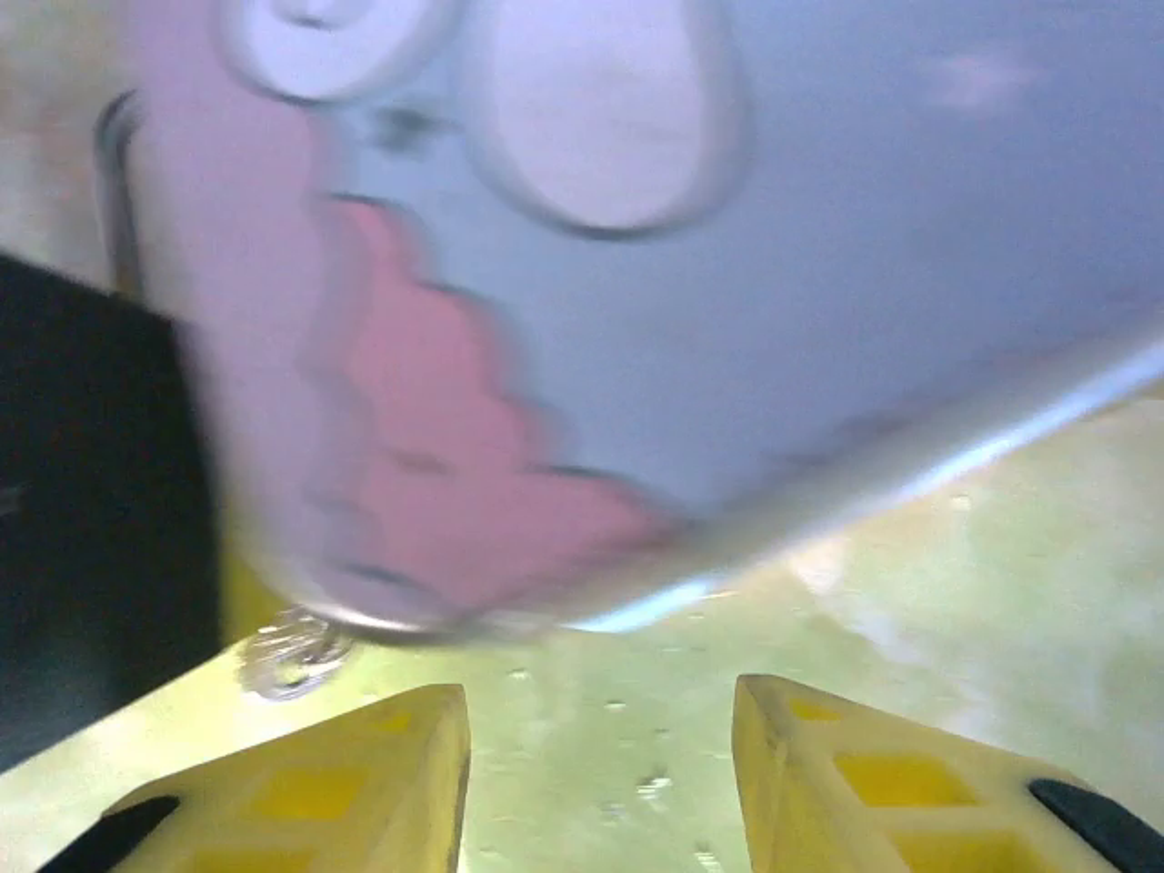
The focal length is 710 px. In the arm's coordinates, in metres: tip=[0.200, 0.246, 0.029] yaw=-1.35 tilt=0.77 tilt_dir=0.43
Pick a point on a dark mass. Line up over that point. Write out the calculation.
Dark mass: pixel (73, 491)
Where the gripper would land: (625, 707)
Gap right in the image ≈ -0.045 m
Gap up in the image ≈ 0.023 m
Image right, in the arm's axes = (cos(yaw), sin(yaw)) = (cos(-1.35), sin(-1.35)) = (0.219, -0.976)
Image up, in the arm's axes = (-sin(yaw), cos(yaw)) = (0.976, 0.219)
Move = gap right · image right + gap up · image up = -0.045 · (0.219, -0.976) + 0.023 · (0.976, 0.219) = (0.013, 0.049) m
Goal = tip + move = (0.200, 0.246) + (0.013, 0.049) = (0.213, 0.295) m
Distance to move = √(0.013² + 0.049²) = 0.051 m
Lined up before moving (within 0.02 m)? 0.051 ≥ 0.02, so no
